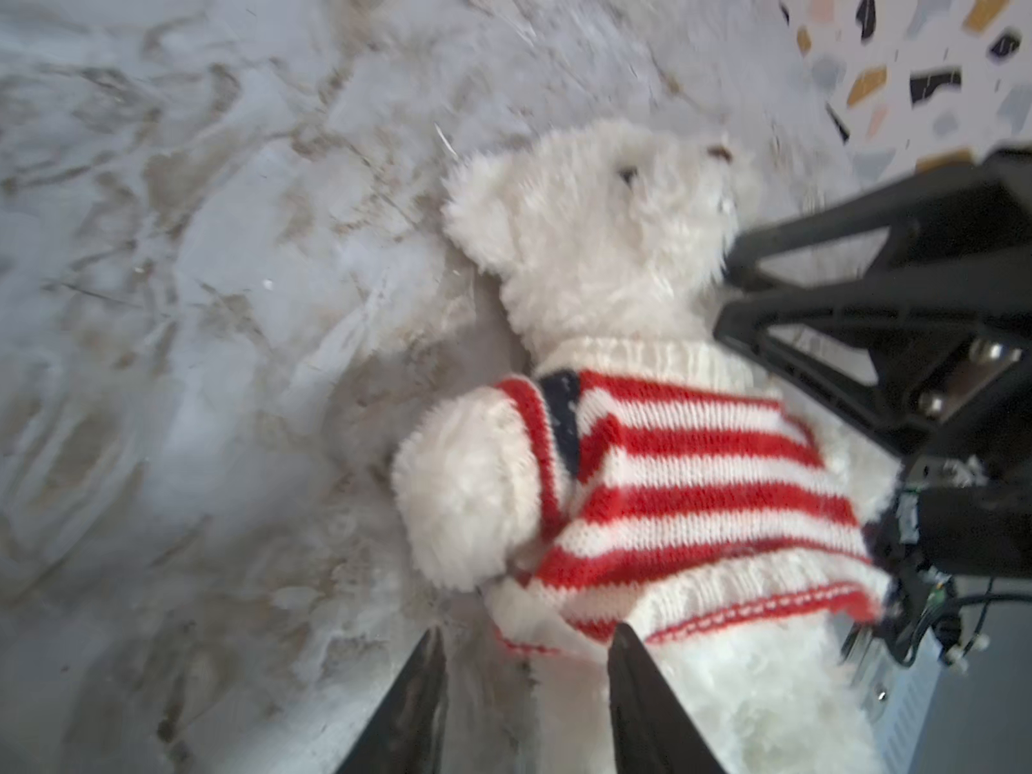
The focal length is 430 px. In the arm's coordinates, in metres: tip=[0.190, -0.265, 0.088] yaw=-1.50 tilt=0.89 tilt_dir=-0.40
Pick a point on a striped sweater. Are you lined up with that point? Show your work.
Striped sweater: pixel (700, 530)
Spot straight below the gripper: (416, 616)
Offset right in the picture ≈ 0.055 m
Offset up in the picture ≈ 0.026 m
Picture right, in the arm's axes = (cos(yaw), sin(yaw)) = (cos(-1.50), sin(-1.50)) = (0.071, -0.997)
Picture up, in the arm's axes = (-sin(yaw), cos(yaw)) = (0.997, 0.071)
Move = offset right · picture right + offset up · picture up = 0.055 · (0.071, -0.997) + 0.026 · (0.997, 0.071) = (0.030, -0.053) m
New position = tip + move = (0.190, -0.265) + (0.030, -0.053) = (0.220, -0.318) m
Distance to move = √(0.030² + (-0.053)²) = 0.061 m
Lined up (within 0.02 m)? 0.061 ≥ 0.02, so no
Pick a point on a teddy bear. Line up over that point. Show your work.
Teddy bear: pixel (627, 485)
Spot straight below the gripper: (416, 616)
Offset right in the picture ≈ 0.031 m
Offset up in the picture ≈ 0.037 m
Picture right, in the arm's axes = (cos(yaw), sin(yaw)) = (cos(-1.50), sin(-1.50)) = (0.071, -0.997)
Picture up, in the arm's axes = (-sin(yaw), cos(yaw)) = (0.997, 0.071)
Move = offset right · picture right + offset up · picture up = 0.031 · (0.071, -0.997) + 0.037 · (0.997, 0.071) = (0.039, -0.028) m
New position = tip + move = (0.190, -0.265) + (0.039, -0.028) = (0.229, -0.293) m
Distance to move = √(0.039² + (-0.028)²) = 0.048 m
Lined up already (within 0.02 m)? 0.048 ≥ 0.02, so no
